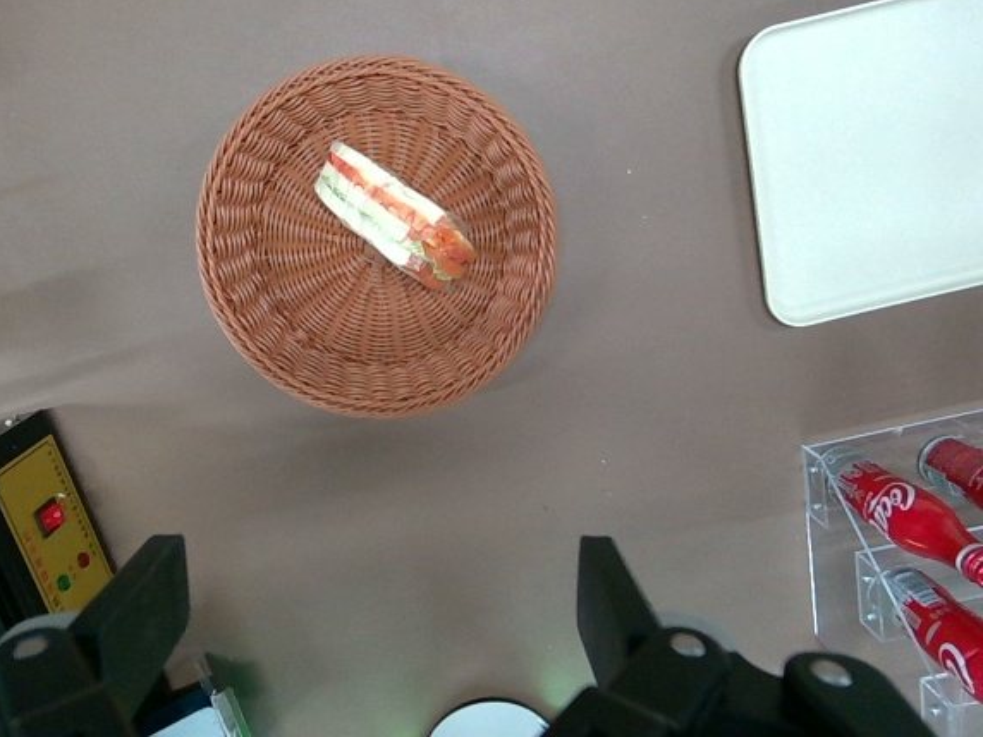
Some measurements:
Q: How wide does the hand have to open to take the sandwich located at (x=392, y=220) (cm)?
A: Around 5.0 centimetres across.
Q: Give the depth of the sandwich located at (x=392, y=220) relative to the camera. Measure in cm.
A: It's about 48.0 centimetres away.
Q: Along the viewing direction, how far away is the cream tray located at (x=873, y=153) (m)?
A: Somewhere near 0.588 metres.
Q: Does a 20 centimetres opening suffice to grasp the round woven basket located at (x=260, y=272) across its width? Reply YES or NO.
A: NO
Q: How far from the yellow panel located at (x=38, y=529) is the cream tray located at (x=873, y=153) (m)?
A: Estimated: 0.793 metres.
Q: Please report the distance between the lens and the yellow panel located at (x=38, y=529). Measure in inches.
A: Approximately 21.9 inches.
